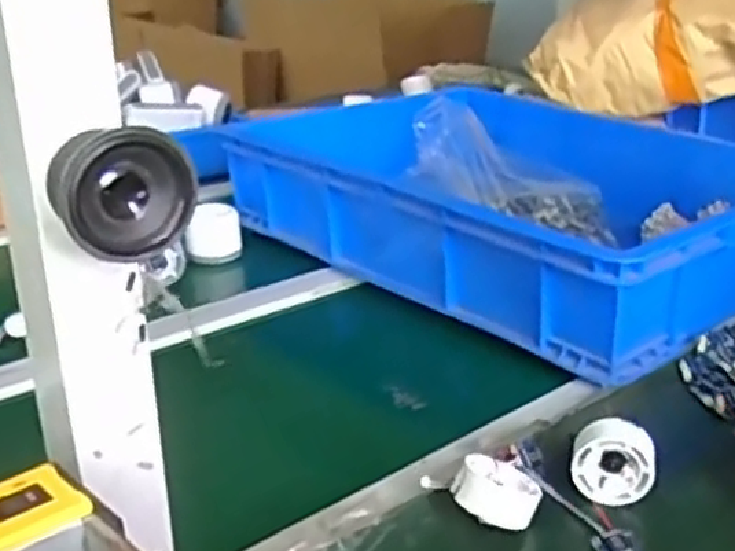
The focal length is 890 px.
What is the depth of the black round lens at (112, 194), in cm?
36.3
